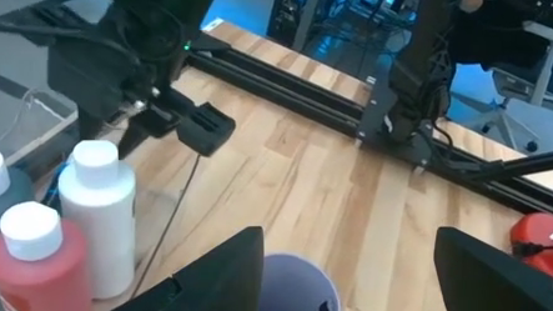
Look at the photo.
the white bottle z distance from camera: 286 millimetres
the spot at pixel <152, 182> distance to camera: 490 millimetres
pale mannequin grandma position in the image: no pale mannequin grandma in view
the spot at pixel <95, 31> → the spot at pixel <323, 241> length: 322 millimetres
